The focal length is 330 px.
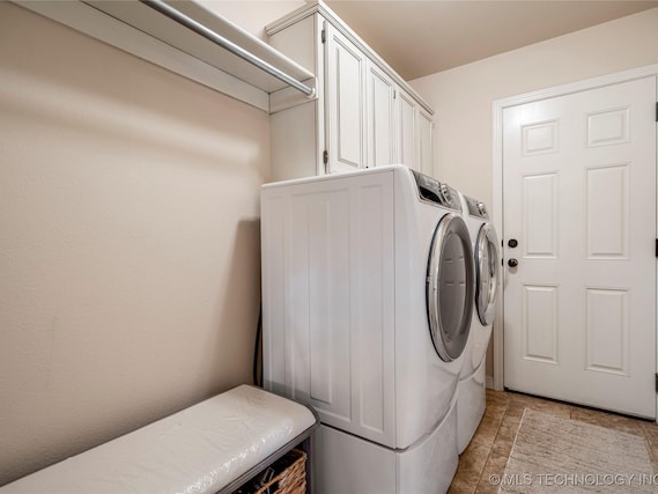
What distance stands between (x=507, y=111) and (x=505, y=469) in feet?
7.83

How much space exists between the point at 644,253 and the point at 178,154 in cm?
278

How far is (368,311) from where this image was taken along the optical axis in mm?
1156

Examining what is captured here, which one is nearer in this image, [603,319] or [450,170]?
[603,319]

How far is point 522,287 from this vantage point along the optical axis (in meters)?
2.48

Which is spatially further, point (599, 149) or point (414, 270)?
point (599, 149)

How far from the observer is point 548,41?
238cm

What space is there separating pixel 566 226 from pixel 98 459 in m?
2.81

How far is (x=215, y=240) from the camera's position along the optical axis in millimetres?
1443

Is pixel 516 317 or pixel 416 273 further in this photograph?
pixel 516 317

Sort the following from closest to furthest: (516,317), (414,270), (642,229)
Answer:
(414,270)
(642,229)
(516,317)

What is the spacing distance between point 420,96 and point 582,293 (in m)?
1.93

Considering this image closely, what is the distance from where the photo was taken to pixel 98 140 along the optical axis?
1.09 metres

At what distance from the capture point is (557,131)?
2.36 meters

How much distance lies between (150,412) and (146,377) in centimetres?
13

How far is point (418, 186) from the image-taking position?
1129mm

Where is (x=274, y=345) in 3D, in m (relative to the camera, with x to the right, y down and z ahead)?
(-0.24, 0.44, 1.47)

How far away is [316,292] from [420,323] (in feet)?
1.38

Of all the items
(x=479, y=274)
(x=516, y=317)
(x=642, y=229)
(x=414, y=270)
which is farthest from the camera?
(x=516, y=317)

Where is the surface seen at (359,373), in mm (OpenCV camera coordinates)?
(110, 457, 1184)

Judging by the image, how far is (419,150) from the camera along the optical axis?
8.14 feet

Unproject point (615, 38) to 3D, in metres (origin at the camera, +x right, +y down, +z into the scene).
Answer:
(1.92, -1.39, 2.17)

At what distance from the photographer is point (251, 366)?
1.59 meters
